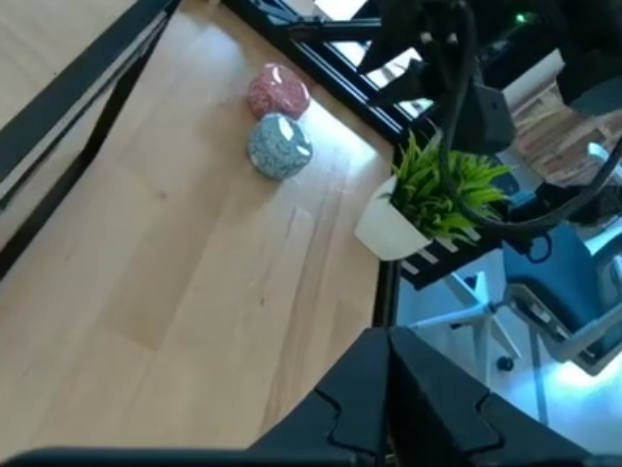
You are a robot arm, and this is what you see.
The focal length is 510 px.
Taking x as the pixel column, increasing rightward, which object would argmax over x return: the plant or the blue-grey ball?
the plant
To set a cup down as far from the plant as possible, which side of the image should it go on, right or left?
left
